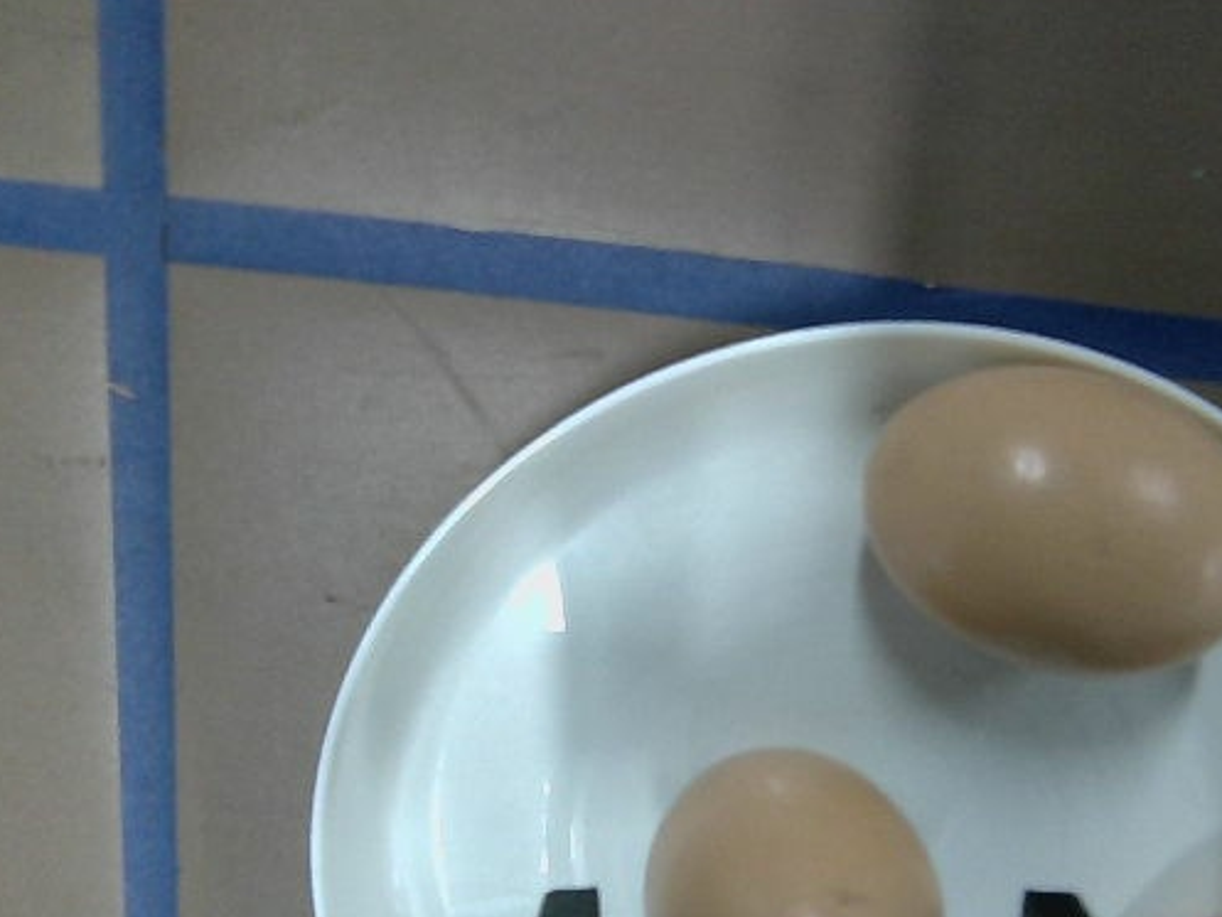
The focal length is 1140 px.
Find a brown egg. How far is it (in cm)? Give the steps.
Position in the image: (792, 883)
Edges: (647, 912), (940, 912)
Apparent size = 940 − 647 = 293 px
Real size ≈ 4.5 cm
Distance from the camera = focal length × real size ÷ apparent size = 1140 × 4.5 ÷ 293 = 17.5 cm
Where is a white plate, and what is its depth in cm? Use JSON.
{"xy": [655, 596], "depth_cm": 18.7}
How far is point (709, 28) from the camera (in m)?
0.167
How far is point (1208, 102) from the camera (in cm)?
17.0
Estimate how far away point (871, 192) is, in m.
0.174
